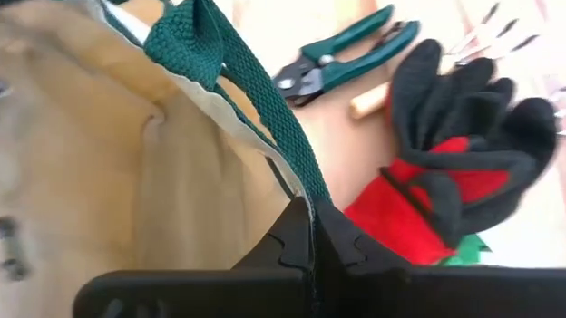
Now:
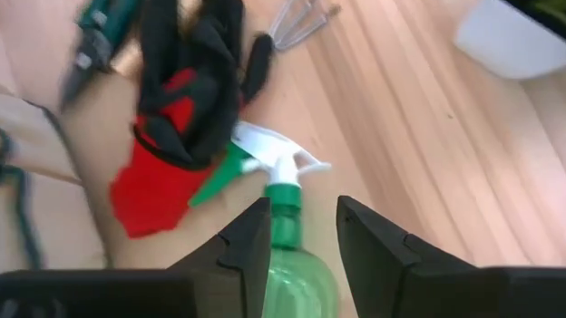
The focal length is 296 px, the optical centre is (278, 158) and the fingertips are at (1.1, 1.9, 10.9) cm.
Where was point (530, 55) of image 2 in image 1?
out of view
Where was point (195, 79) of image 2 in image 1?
[516, 155]
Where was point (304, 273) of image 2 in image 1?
out of view
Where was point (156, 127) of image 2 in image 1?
[440, 187]
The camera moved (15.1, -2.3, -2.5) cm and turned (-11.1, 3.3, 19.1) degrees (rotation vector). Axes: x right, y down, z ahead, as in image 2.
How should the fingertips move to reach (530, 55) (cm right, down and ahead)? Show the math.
Same point in image 1: out of view, so can't triangulate
Depth by eye ≈ 18.9 cm
Right of the camera ≈ 16.3 cm
Down from the camera ≈ -6.7 cm
Offset = (right, down, depth) - fingertips = (16.3, -6.7, 18.9) - (1.1, 1.9, 10.9) = (15.2, -8.6, 8.0) cm
Would closing now pinch that exact spot? no
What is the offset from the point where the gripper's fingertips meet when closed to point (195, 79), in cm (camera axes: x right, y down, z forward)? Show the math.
Same point in image 1: (516, 155)
Lens distortion: small
With the camera's turn undone = (516, 155) rotated by (11.1, -3.3, -19.1) degrees = (476, 23)
Disparity in x = 476 - 195 = 281 px
Pixels from centre = 476 - 278 = 198 px
Depth = (focal length · move right - pixels from centre · move ahead) / disparity = (296 · 15.1 - 198 · (-2.5)) / 281 = (4469.6 - (-495)) / 281 = 4964.6 / 281 = 17.7 cm
Right of the camera = (x - centre x) · depth / focal length = (195 - 278) · 17.7 / 296 = -5.0 cm
Down from the camera = (y - centre y) · depth / focal length = (79 - 158) · 17.7 / 296 = -4.7 cm
Offset = (right, down, depth) - fingertips = (-5.0, -4.7, 17.7) - (1.1, 1.9, 10.9) = (-6.1, -6.6, 6.8) cm
Would closing now pinch that exact spot? no
